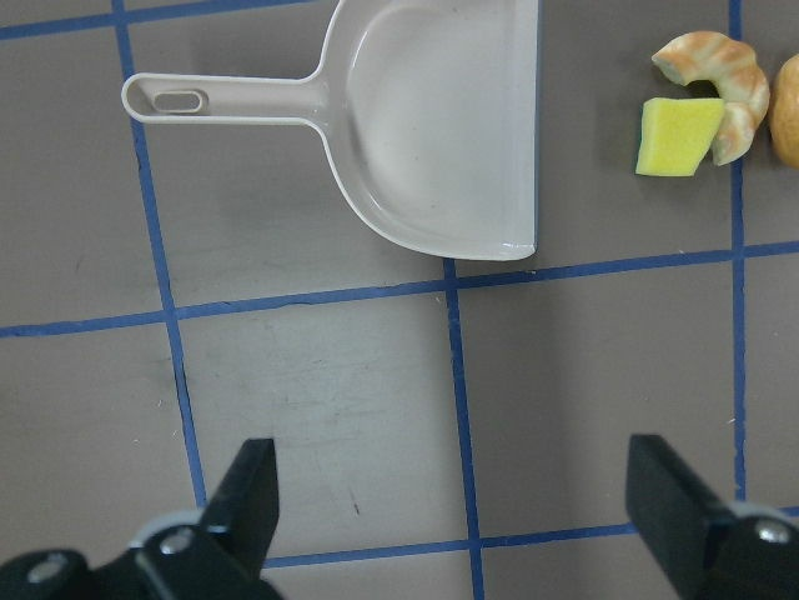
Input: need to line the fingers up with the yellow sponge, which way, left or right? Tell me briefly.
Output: Going by the photo, right.
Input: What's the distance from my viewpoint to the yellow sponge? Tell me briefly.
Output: 441 mm or so.
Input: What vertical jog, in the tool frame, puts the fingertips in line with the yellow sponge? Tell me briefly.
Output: Looks like 106 mm up.
